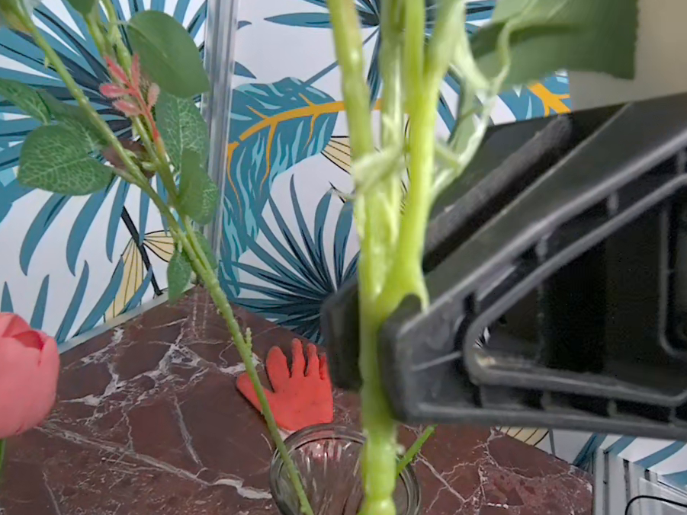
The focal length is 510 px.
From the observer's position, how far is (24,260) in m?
0.67

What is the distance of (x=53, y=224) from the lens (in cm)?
69.4

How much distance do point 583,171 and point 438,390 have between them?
4.5cm

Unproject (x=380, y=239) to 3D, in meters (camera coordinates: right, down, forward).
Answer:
(0.006, -0.002, 0.076)

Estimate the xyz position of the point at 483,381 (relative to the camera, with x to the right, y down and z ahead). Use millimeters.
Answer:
(22, 19, 78)

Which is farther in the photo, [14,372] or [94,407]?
[94,407]

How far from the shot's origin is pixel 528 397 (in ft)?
0.28

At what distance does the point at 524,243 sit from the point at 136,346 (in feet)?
2.46

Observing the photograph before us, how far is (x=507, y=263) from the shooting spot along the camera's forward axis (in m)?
0.08

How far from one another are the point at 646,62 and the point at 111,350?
2.446 feet

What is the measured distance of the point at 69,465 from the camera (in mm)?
548

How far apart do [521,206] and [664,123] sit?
30 millimetres

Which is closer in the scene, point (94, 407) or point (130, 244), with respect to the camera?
point (94, 407)

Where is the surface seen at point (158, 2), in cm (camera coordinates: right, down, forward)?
(-24.5, -31.7, 74.0)

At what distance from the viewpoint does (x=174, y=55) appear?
0.881ft

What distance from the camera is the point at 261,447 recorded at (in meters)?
0.62

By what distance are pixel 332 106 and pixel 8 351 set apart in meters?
0.66

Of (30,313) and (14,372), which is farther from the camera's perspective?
(30,313)

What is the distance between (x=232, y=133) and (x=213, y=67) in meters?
0.10

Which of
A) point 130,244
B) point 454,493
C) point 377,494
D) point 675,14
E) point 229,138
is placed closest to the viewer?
point 377,494

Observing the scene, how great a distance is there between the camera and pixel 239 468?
1.927 ft

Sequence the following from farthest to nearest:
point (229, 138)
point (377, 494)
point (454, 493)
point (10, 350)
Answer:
point (229, 138), point (454, 493), point (10, 350), point (377, 494)

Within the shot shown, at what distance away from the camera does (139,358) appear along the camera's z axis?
725mm
